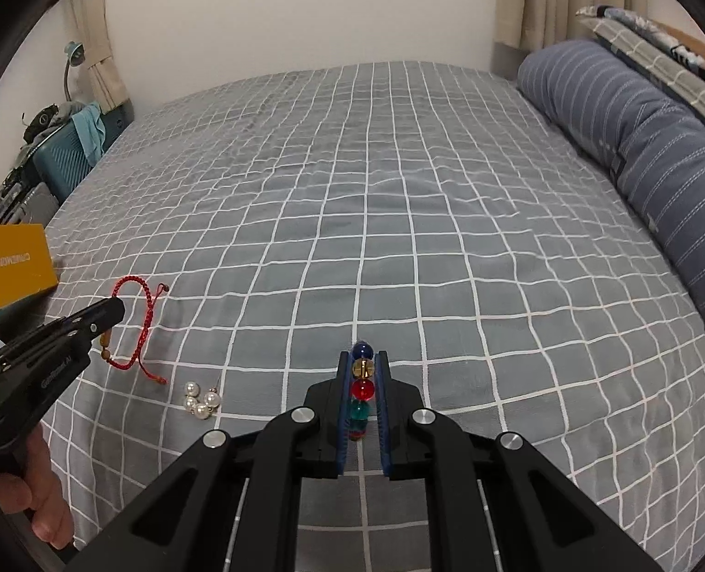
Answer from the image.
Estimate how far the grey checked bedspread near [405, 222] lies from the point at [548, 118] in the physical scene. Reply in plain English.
approx 65.6 cm
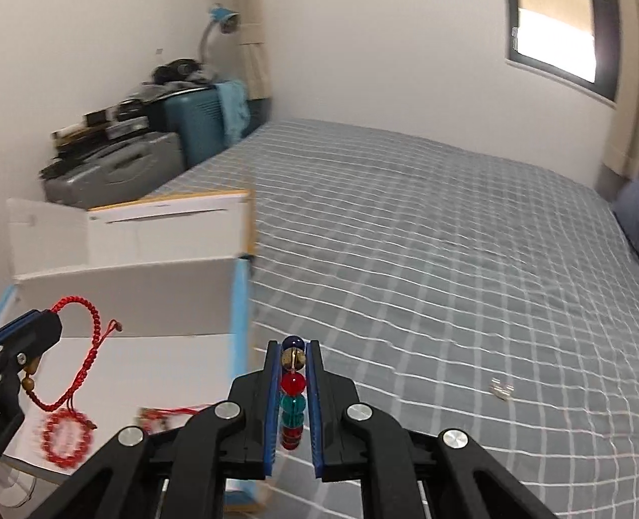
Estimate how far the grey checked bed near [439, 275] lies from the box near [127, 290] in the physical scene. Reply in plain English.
approx 48.7 cm
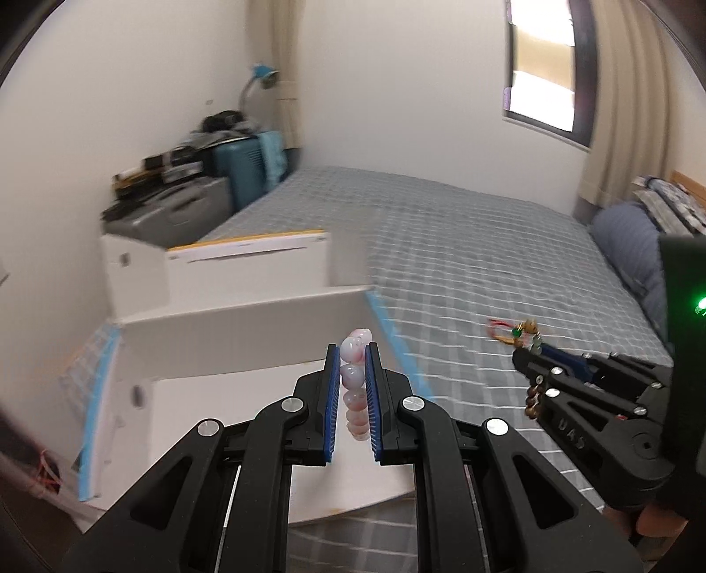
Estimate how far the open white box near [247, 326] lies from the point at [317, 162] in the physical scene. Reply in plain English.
approx 119.0 cm
